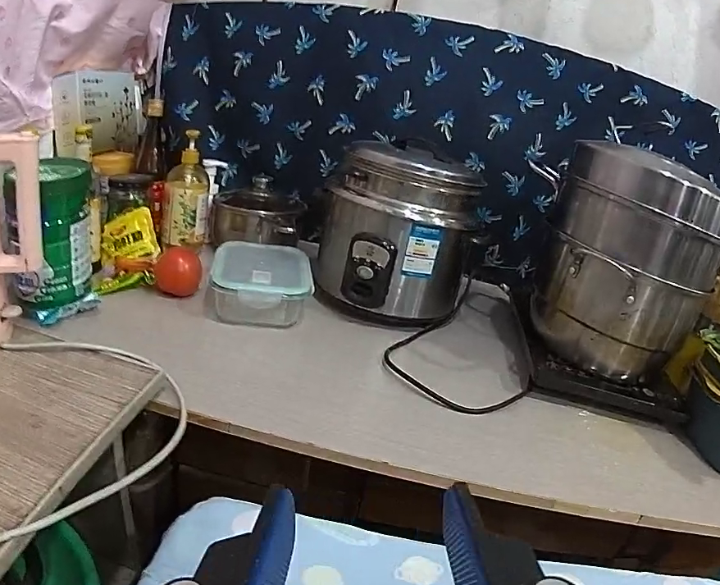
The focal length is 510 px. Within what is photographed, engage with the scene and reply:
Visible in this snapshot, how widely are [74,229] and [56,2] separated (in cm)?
43.4

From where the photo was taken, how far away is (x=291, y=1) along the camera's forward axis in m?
0.98

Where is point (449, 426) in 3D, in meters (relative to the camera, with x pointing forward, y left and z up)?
(0.569, -0.105, -0.155)

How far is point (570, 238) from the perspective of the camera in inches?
25.97

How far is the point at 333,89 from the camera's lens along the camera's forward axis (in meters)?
0.95

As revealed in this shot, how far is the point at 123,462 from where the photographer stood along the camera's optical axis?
1.800 ft

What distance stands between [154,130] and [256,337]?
18.97 inches

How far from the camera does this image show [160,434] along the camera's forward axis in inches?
25.97

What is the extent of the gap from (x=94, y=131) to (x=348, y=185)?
0.51 m

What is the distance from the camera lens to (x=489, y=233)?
102.6cm

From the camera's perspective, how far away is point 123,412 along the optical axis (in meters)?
0.44

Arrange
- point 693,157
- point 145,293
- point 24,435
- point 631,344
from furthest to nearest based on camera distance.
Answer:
point 693,157, point 145,293, point 631,344, point 24,435

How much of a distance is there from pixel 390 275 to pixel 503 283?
0.42 metres

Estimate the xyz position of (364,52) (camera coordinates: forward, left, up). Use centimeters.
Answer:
(90.8, -0.7, 47.0)

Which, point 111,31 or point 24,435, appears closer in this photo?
point 24,435

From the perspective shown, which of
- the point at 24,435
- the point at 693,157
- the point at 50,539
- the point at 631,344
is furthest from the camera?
the point at 693,157

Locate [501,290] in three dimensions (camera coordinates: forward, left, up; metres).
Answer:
(1.072, -0.307, 0.010)

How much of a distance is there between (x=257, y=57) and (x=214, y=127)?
0.18m

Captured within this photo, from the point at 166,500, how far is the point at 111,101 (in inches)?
29.71

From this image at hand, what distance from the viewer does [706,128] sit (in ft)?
2.71

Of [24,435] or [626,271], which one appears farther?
[626,271]

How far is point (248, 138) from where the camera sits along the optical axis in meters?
1.03

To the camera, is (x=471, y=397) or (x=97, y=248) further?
(x=97, y=248)
